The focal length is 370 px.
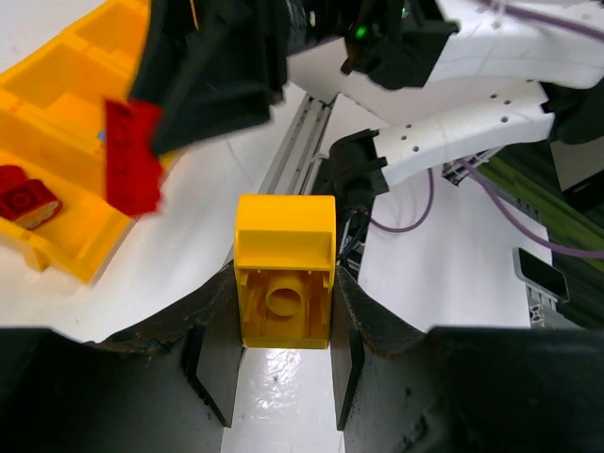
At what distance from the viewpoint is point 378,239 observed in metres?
0.630

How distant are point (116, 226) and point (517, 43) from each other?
0.433 metres

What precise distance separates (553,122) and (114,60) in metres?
0.520

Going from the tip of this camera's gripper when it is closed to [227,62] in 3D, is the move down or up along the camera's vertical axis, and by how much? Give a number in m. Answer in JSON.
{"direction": "up", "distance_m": 0.114}

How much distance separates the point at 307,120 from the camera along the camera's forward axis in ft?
2.299

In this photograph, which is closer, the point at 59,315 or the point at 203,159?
the point at 59,315

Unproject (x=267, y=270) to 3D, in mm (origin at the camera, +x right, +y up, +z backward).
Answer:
(-12, -14, -128)

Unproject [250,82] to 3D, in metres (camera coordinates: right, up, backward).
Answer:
(-0.031, 0.090, -0.225)

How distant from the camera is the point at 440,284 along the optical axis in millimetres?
645

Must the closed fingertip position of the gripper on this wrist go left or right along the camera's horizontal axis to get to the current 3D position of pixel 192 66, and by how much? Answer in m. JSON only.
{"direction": "left", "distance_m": 0.053}

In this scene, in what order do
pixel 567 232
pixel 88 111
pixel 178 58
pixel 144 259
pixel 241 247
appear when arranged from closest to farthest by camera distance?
pixel 241 247 < pixel 178 58 < pixel 144 259 < pixel 88 111 < pixel 567 232

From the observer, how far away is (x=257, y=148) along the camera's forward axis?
23.48 inches

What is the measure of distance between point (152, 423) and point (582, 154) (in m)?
3.942

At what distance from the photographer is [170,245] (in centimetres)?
45.7

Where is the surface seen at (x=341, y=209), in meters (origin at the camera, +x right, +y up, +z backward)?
(0.056, 0.029, -0.528)

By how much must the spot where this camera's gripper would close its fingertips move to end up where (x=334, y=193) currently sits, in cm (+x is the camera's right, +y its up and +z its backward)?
(5.2, 6.8, -37.8)

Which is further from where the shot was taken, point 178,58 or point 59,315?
point 59,315

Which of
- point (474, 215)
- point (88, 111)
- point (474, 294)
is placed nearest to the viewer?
point (88, 111)

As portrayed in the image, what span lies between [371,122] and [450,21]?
46.3 centimetres

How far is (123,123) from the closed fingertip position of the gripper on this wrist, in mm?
128

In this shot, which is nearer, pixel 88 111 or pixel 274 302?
pixel 274 302

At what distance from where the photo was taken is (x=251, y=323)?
13.2 centimetres

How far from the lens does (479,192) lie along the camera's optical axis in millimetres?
842

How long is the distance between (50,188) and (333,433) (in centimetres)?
43.7

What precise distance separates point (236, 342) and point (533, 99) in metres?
0.445

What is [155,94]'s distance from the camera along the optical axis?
227mm

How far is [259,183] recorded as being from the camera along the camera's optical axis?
0.567 m
